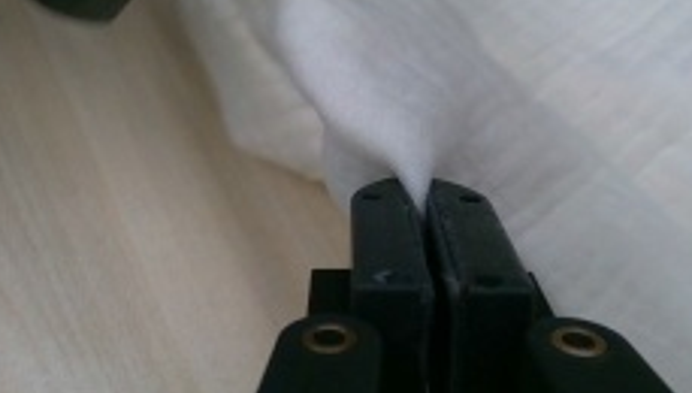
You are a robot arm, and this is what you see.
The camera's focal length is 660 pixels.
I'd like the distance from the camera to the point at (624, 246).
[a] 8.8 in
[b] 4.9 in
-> b
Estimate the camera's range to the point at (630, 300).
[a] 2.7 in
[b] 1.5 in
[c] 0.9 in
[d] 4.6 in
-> d
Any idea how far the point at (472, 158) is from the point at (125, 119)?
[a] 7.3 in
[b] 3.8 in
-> b
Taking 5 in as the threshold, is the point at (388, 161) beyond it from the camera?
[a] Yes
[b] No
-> b
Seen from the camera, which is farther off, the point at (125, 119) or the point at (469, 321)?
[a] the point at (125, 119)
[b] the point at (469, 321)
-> a
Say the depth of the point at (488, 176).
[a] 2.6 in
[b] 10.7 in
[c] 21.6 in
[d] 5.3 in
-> d
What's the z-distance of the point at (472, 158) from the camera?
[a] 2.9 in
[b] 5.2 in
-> b
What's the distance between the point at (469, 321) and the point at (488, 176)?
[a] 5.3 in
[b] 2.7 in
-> b
